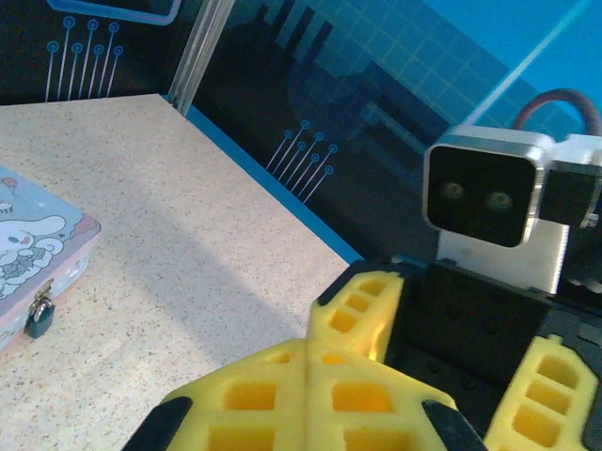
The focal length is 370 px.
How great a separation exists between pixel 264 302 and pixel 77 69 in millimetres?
479

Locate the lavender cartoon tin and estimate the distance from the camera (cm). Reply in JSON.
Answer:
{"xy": [28, 244], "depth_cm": 32.4}

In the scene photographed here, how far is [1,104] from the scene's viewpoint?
528mm

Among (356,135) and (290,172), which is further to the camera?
(290,172)

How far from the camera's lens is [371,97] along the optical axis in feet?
2.120

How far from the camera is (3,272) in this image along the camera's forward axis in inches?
11.68

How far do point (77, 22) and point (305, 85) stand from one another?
375mm

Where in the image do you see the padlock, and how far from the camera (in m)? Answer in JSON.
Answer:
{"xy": [39, 315], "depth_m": 0.326}

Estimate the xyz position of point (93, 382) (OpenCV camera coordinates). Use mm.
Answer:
(-197, 150, 344)

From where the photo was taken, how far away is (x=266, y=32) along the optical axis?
0.688 metres

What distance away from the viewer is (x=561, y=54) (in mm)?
512

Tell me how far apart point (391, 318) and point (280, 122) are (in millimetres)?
643

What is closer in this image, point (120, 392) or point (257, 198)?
point (120, 392)

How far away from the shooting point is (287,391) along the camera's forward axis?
6.6cm

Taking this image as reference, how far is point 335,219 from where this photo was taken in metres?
0.763

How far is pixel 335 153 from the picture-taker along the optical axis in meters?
0.713

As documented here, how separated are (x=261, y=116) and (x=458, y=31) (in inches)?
15.32

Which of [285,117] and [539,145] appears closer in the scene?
[539,145]

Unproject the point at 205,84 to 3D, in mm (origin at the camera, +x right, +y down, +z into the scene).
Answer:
(-207, -306, 791)
